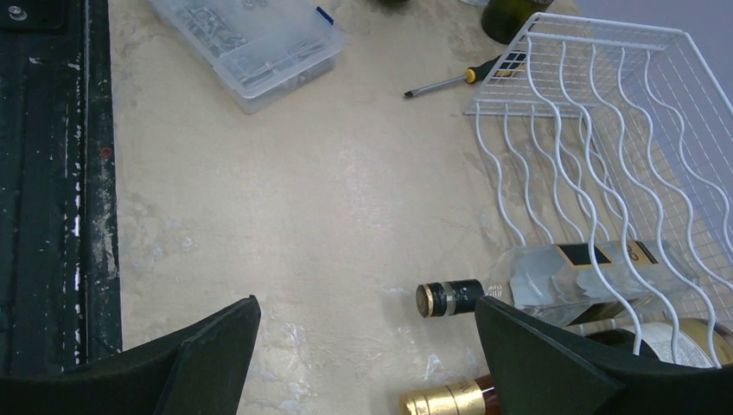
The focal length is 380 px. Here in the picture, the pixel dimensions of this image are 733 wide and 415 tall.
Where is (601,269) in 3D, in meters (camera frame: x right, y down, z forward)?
(0.208, 0.052, 0.340)

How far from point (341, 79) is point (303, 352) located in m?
0.306

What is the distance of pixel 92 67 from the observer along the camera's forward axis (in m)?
0.370

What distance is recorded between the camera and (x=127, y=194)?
33.2cm

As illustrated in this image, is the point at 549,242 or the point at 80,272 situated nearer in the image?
the point at 80,272

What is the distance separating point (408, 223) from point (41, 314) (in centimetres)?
31.7

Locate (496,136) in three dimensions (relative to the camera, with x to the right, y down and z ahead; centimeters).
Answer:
(15.7, -9.6, 47.5)

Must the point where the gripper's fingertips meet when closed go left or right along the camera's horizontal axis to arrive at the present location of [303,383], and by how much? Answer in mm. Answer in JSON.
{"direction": "left", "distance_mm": 56}

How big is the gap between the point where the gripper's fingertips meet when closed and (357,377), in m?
0.208

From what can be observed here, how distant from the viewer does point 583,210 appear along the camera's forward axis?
459 millimetres

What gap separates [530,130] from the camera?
0.495 meters

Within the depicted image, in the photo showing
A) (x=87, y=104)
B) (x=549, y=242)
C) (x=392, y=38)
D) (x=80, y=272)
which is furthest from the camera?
(x=392, y=38)

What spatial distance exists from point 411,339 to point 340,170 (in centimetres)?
18.4

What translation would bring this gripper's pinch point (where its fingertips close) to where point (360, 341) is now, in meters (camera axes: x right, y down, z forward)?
(-0.010, 0.080, 0.190)

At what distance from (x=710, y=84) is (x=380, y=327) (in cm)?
41.8

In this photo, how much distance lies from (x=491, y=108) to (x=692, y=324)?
0.313 metres

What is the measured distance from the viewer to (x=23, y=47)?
0.355m

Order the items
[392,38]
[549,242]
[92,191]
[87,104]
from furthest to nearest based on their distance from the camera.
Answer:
[392,38] → [549,242] → [87,104] → [92,191]

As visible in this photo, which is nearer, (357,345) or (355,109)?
(357,345)

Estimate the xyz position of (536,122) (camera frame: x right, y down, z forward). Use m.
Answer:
(0.220, -0.121, 0.503)

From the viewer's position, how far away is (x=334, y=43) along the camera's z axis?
0.416 meters

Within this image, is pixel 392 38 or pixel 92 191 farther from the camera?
pixel 392 38

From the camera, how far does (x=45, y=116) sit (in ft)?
1.104

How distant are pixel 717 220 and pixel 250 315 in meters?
0.459

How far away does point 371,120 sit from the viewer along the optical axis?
1.424 ft

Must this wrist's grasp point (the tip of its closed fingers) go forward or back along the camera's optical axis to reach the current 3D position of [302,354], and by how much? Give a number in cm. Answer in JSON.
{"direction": "forward", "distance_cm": 17.4}

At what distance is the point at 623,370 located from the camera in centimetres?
6.5
